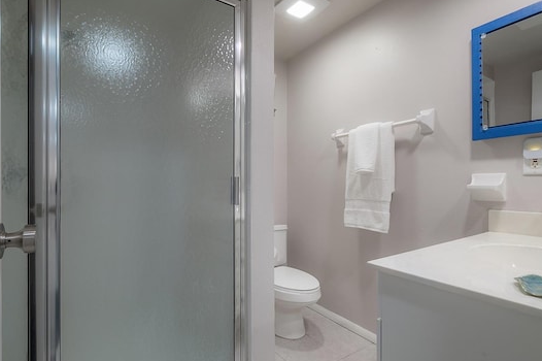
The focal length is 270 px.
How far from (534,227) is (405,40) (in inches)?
49.6

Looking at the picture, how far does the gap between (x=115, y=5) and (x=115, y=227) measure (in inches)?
32.8

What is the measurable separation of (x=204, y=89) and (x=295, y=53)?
5.34 ft

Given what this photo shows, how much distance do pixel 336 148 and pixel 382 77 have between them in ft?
1.96

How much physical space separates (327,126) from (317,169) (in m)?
0.37

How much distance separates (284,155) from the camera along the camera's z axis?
269 cm

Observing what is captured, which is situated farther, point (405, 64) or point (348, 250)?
point (348, 250)

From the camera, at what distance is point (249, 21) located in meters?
1.29

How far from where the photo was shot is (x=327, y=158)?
2.24 meters

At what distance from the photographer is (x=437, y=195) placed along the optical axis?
1.50m

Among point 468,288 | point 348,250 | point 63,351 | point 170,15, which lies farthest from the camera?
point 348,250

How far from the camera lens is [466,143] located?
138cm

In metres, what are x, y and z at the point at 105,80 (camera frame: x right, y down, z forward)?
(-0.61, -0.37, 1.05)

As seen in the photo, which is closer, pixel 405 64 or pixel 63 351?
pixel 63 351

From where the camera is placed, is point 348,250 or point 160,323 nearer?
point 160,323

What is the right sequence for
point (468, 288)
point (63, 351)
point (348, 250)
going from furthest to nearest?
point (348, 250) > point (63, 351) > point (468, 288)

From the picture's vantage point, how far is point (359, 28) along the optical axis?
1971 mm

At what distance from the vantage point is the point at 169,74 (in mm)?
1160

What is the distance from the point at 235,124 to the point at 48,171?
0.71 meters

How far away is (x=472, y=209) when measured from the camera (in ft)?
4.37

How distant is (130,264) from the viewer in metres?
1.06

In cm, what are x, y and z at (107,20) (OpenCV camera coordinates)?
(-60, -59, 106)

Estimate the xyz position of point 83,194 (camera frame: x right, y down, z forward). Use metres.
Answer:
(-0.67, 0.05, 1.00)
